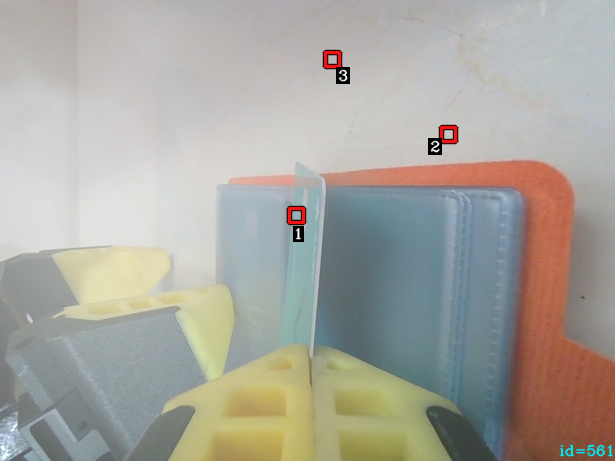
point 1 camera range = 0.121 m
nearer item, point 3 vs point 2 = point 2
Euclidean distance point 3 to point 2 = 0.054 m
